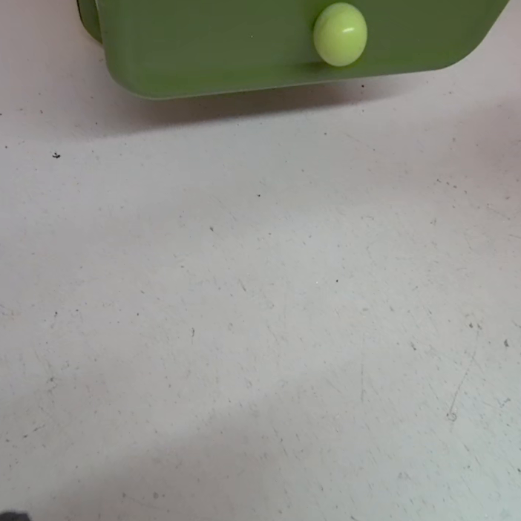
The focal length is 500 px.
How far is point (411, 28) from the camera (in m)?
0.24
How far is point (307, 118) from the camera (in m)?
0.33
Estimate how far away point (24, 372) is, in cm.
21.1
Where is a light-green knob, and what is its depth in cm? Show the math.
Location: (341, 30)
Edge pixels: (313, 34), (367, 34)
Size in the image = 367 - 313 = 54 px
Physical size ≈ 2.3 cm
Distance from the camera = focal length * physical size / size in the image = 500 * 2.3 / 54 = 21.3 cm
